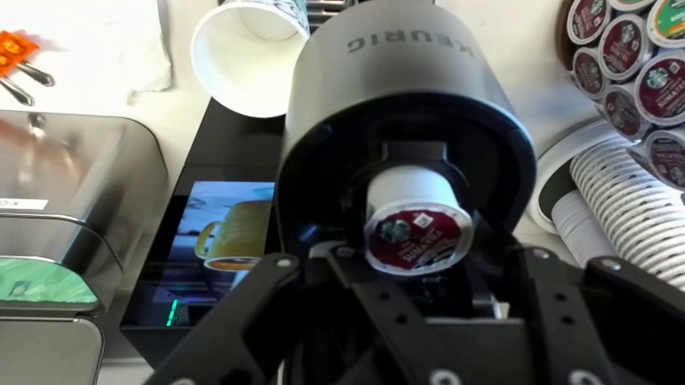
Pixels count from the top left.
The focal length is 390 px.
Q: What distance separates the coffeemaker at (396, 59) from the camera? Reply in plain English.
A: The depth is 0.161 metres.
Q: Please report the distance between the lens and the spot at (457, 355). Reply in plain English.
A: Somewhere near 0.085 metres.
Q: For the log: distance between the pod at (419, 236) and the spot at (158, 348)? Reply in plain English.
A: I get 0.161 metres.
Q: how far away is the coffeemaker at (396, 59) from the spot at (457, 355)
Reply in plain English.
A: 0.118 metres or so.
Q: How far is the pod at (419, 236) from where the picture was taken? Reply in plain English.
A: Its depth is about 0.151 metres.
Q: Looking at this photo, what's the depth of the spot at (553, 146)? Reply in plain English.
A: Somewhere near 0.535 metres.
